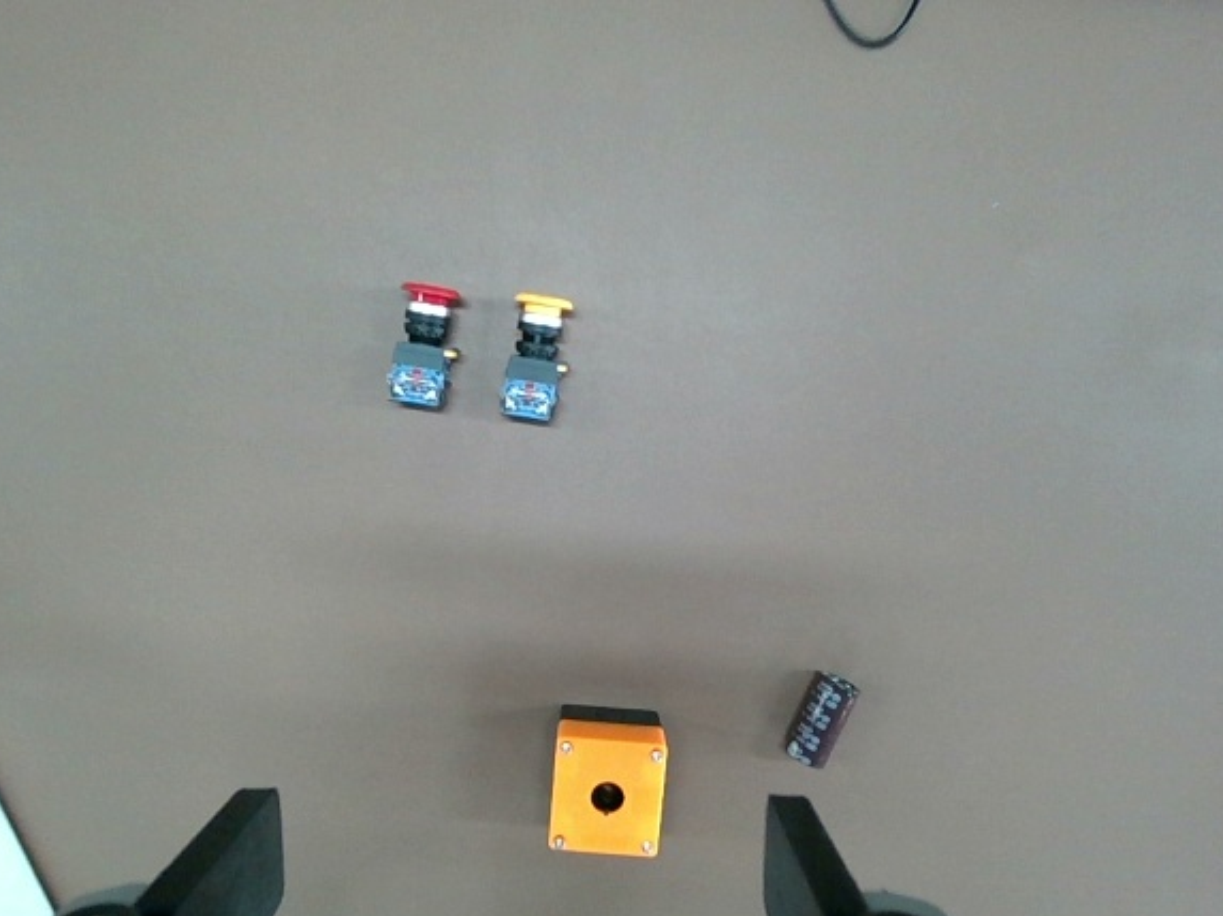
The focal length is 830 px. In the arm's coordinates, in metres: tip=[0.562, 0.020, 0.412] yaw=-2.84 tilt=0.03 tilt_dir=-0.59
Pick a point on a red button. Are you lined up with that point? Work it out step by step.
Red button: pixel (425, 342)
Going straight down, the gripper lands at: (575, 545)
Offset right in the picture ≈ -0.096 m
Offset up in the picture ≈ 0.139 m
Picture right, in the arm's axes = (cos(yaw), sin(yaw)) = (cos(-2.84), sin(-2.84)) = (-0.955, -0.297)
Picture up, in the arm's axes = (-sin(yaw), cos(yaw)) = (0.297, -0.955)
Move = offset right * picture right + offset up * picture up = -0.096 * (-0.955, -0.297) + 0.139 * (0.297, -0.955) = (0.133, -0.104) m
Target = tip + move = (0.562, 0.020) + (0.133, -0.104) = (0.695, -0.084) m
Distance to move = sqrt(0.133^2 + (-0.104)^2) = 0.169 m
Lined up (within 0.02 m)? 0.169 >= 0.02, so no
